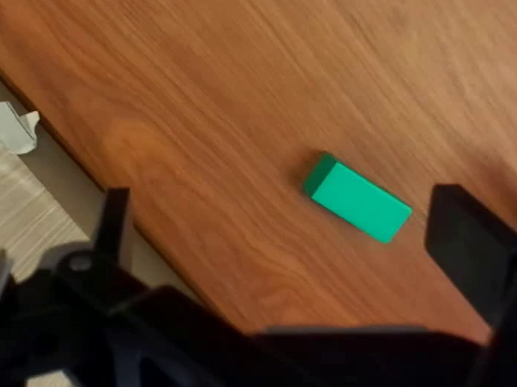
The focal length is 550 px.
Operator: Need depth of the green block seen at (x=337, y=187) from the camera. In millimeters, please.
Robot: 365 millimeters
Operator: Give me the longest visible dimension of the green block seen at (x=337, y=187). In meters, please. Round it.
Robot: 0.07 meters
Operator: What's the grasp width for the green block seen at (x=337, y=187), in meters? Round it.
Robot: 0.03 meters
